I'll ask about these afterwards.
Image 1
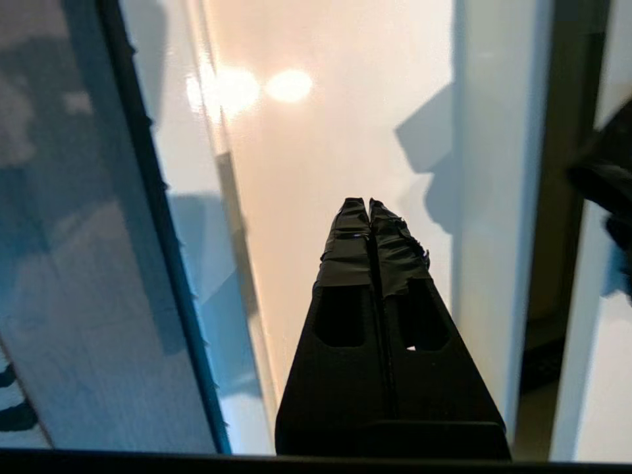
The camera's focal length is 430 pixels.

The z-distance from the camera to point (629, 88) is 7.4 in.
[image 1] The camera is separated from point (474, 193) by 11.7 in.
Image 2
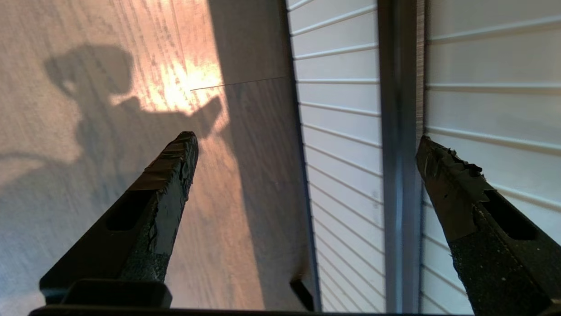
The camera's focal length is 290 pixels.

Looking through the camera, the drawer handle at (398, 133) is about 5.6 in away.
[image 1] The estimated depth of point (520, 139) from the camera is 9.8 in.
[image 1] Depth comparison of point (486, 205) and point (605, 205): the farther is point (486, 205).
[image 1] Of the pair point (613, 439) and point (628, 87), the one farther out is point (613, 439).
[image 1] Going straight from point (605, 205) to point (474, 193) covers 4.2 in.
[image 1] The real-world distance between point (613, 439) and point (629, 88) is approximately 9.0 in.
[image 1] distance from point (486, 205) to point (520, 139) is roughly 2.2 in
